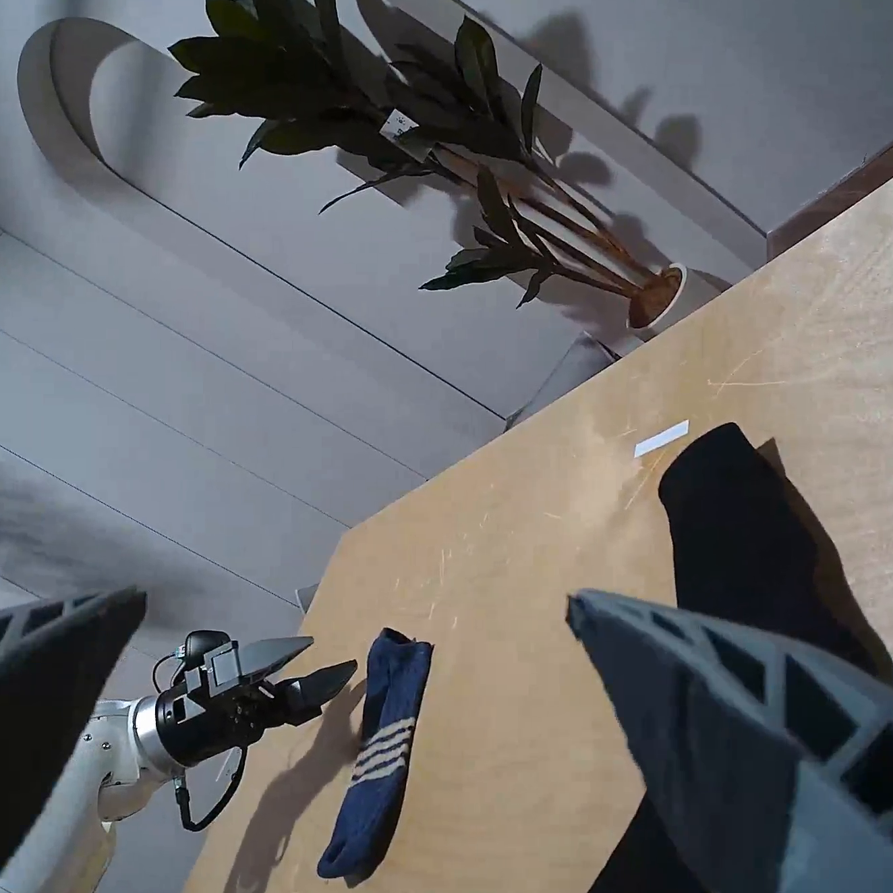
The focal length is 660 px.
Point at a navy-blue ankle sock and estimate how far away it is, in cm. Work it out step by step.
Pixel: (378, 756)
Opposite edges: (348, 883), (407, 637)
Apparent size = √((407 − 348)² + (883 − 637)²) = 253 px
Real size ≈ 18.7 cm
Distance from the camera = focal length × real size / apparent size = 660 × 18.7 / 253 = 48.8 cm
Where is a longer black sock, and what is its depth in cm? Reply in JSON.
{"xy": [744, 560], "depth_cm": 27.3}
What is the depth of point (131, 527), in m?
2.44
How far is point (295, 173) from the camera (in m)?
2.18
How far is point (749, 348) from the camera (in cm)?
36.5
